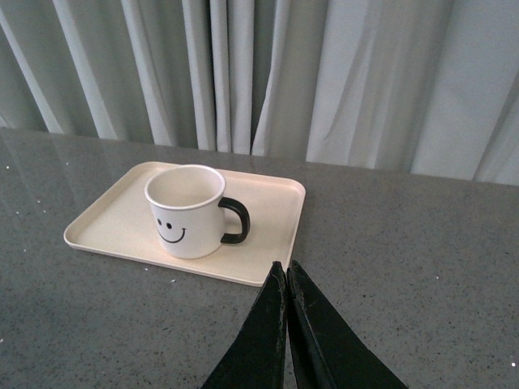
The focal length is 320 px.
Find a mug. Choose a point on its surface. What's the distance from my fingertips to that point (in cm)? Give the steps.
Where the fingertips would meet: pixel (285, 270), depth: about 10.0 cm
Mug: pixel (184, 194), depth: about 42.8 cm
Forward = object depth - fingertip depth = 42.8 - 10.0 = 32.8 cm
Right of the fingertips: about -10.8 cm
Down from the fingertips: about -2.7 cm
Total distance = sqrt(forward^2 + right^2 + down^2) = sqrt(32.8^2 + (-10.8)^2 + (-2.7)^2) = 34.6 cm
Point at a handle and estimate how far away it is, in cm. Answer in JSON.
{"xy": [228, 203], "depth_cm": 37.1}
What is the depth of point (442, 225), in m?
0.461
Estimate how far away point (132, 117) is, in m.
0.682
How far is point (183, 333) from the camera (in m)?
0.322
